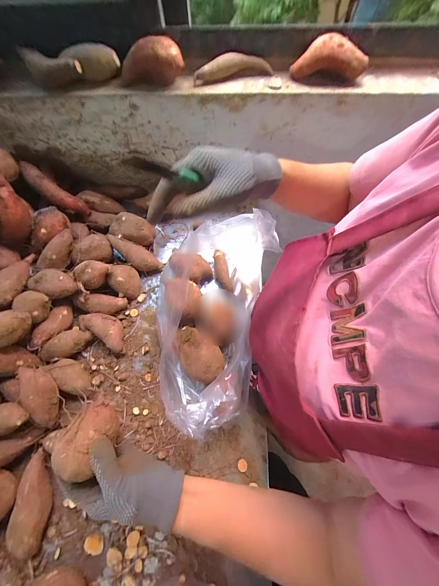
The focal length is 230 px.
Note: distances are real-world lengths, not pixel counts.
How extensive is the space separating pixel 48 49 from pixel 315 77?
595 millimetres

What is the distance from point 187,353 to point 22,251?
0.428 metres

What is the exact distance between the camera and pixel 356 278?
0.210 m

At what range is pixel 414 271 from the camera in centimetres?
16.3

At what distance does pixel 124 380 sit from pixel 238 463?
26.1 centimetres

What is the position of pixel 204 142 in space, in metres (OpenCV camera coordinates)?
(-0.033, -0.326, 0.508)

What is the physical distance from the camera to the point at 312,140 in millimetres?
509

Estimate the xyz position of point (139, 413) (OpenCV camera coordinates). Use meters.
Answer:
(-0.151, 0.229, 0.444)

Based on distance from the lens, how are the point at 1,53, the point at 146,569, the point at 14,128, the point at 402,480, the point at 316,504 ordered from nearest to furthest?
the point at 402,480
the point at 316,504
the point at 146,569
the point at 1,53
the point at 14,128

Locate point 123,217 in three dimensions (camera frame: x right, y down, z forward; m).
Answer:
(-0.216, -0.169, 0.528)

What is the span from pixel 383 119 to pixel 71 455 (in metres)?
0.750

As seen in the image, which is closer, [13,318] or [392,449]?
[392,449]

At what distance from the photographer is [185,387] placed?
0.412 metres

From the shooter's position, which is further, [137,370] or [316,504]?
[137,370]

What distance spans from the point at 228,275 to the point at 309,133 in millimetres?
346

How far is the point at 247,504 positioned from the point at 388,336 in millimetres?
246

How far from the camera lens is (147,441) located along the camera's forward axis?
42.7 cm

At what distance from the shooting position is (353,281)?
0.213m

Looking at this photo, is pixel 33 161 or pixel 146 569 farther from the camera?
pixel 33 161

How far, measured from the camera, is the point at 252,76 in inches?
17.49

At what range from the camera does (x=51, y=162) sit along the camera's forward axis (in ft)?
1.826

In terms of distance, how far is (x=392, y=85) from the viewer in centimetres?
44.5

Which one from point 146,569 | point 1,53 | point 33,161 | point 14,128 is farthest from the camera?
point 33,161
